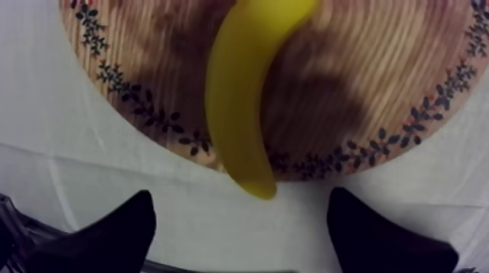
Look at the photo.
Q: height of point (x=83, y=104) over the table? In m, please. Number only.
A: 0.00
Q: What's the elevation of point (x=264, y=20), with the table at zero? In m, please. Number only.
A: 0.03
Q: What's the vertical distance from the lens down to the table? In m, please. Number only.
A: 0.17
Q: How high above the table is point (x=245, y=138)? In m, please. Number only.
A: 0.04
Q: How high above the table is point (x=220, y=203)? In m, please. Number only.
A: 0.00
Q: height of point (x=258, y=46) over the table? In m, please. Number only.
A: 0.03
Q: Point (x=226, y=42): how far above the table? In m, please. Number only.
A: 0.04
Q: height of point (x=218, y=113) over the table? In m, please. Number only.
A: 0.04
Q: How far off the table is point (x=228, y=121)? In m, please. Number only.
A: 0.04
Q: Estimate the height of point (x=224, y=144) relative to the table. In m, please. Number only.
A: 0.04
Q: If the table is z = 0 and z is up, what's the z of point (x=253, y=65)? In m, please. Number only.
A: 0.03
